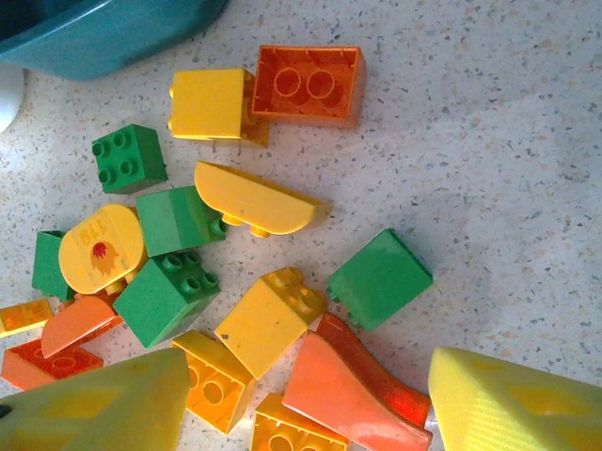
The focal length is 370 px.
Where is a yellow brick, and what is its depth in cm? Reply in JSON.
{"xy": [212, 98], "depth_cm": 17.2}
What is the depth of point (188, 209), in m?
0.190
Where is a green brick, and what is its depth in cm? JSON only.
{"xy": [170, 291], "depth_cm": 18.5}
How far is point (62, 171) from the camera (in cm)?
24.7
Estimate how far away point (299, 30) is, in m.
0.189
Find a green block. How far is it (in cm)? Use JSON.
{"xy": [383, 276], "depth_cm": 16.6}
